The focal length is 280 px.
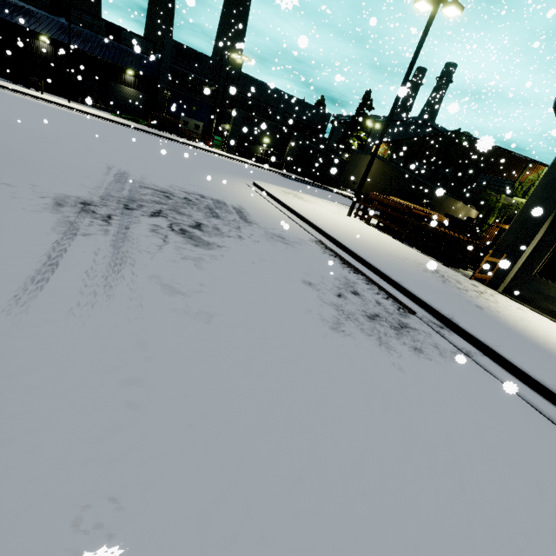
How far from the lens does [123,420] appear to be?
2.13 meters

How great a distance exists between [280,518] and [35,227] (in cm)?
510

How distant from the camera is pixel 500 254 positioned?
10367 mm

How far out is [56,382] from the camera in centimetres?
223

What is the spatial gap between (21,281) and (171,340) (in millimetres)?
1850

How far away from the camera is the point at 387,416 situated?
3.03 metres

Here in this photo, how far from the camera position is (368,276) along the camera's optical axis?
723cm

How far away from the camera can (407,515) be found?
214cm

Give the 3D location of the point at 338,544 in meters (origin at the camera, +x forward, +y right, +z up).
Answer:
(1.84, 0.40, -1.76)

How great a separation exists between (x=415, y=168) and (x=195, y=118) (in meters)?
29.9

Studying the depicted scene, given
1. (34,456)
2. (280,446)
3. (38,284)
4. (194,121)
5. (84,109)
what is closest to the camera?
(34,456)

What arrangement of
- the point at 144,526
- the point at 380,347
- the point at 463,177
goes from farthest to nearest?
1. the point at 463,177
2. the point at 380,347
3. the point at 144,526

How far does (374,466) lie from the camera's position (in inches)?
96.5

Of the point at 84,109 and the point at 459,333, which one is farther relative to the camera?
the point at 84,109

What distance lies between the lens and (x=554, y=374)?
4.79 meters

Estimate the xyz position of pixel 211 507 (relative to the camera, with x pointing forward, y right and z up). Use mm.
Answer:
(1800, -430, -1488)

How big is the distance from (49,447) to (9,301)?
5.95 feet

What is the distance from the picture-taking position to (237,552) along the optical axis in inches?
65.0

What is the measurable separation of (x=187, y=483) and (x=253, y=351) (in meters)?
1.54

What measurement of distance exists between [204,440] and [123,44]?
2171 inches

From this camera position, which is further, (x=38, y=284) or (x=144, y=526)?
(x=38, y=284)

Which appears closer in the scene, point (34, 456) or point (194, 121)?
point (34, 456)

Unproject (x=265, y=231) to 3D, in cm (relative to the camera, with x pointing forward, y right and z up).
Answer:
(830, -38, 139)
